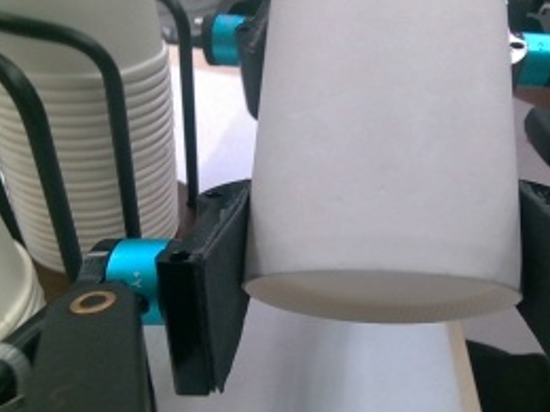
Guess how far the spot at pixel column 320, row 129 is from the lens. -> 8.9 centimeters
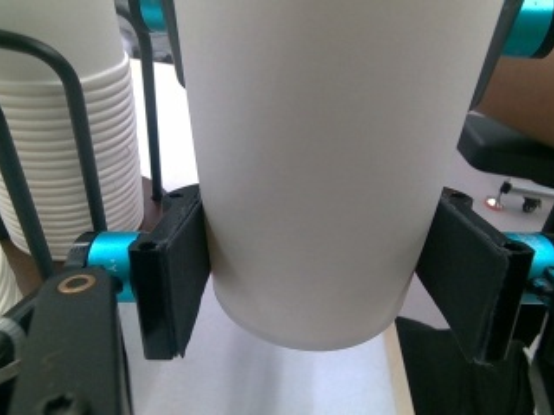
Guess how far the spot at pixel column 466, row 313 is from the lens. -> 8.4 centimeters
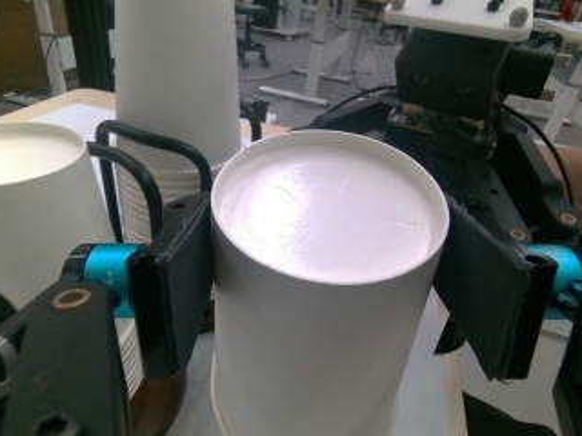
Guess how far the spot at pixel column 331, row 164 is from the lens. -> 10.1 centimeters
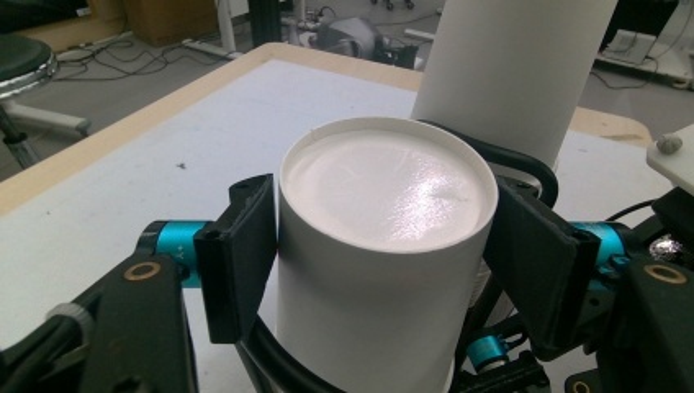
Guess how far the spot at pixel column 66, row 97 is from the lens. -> 167.9 centimeters
